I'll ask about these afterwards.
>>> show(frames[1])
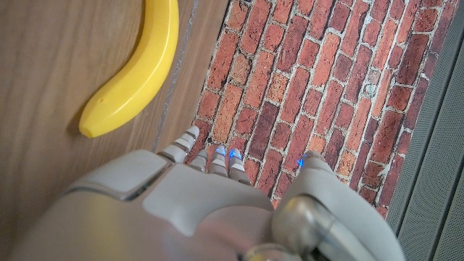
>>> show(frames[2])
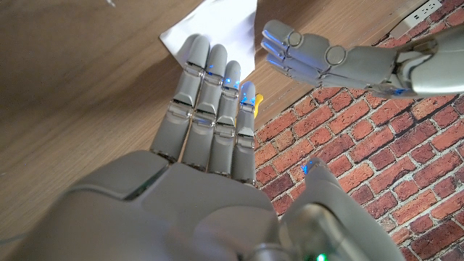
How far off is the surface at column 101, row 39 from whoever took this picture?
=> 3.6 inches.
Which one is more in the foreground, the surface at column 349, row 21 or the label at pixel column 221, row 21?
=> The label at pixel column 221, row 21.
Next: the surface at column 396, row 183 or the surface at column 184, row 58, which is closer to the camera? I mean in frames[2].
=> The surface at column 184, row 58.
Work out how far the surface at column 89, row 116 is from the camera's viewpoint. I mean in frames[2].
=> 5.1 inches.
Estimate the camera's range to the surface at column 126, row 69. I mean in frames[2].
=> 4.5 inches.
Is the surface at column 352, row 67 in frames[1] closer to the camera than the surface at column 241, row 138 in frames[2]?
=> Nope.
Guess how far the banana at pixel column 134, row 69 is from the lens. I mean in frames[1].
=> 5.9 inches.
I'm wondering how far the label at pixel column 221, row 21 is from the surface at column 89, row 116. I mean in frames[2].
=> 5.0 inches.
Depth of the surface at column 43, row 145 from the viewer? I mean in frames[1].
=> 4.3 inches.
